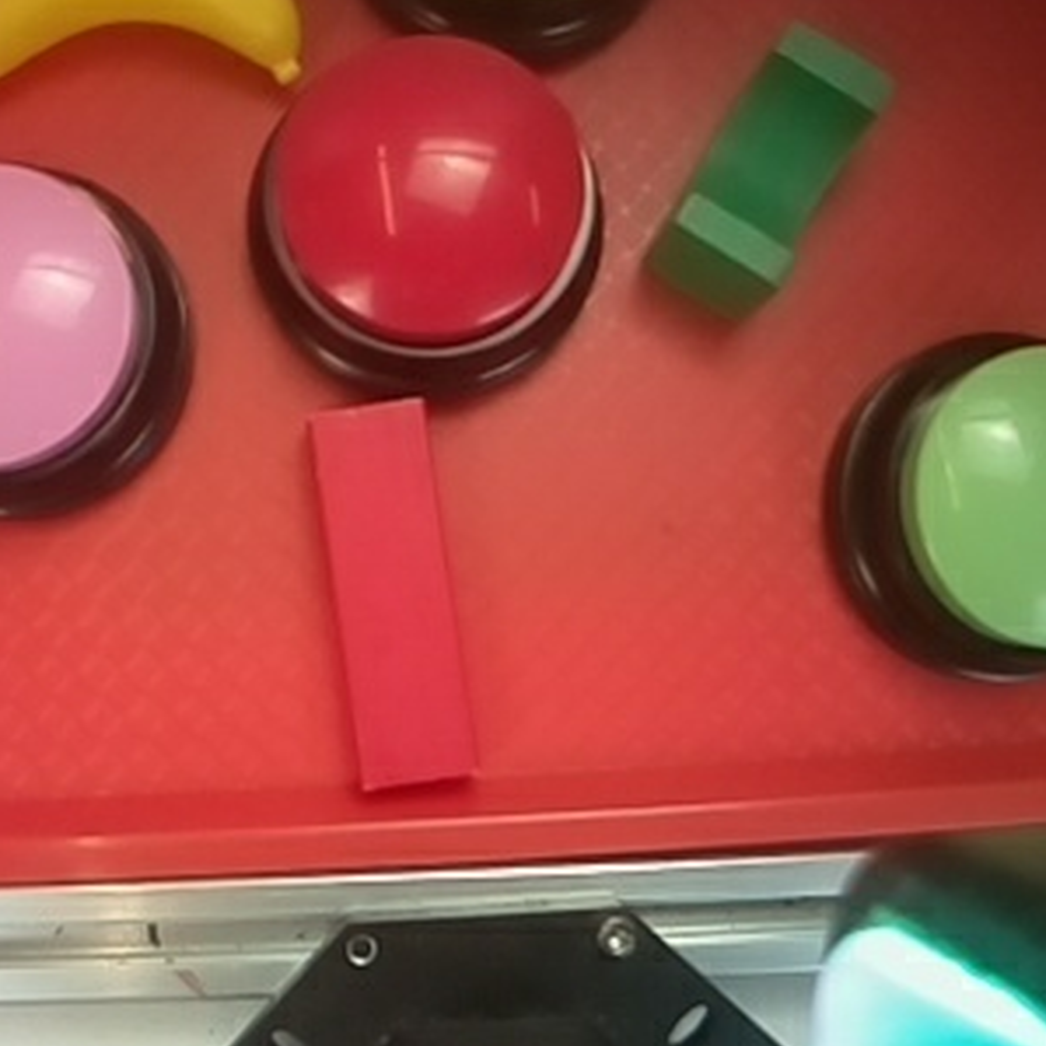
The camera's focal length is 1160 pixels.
(1) I want to know how far the glossy red dome button is from the camera. Give it in millimeters.
Solution: 252 millimeters.
(2) Estimate the glossy red dome button's real width, not how big it looks in the image. Give it in millimeters.
Solution: 74 millimeters.
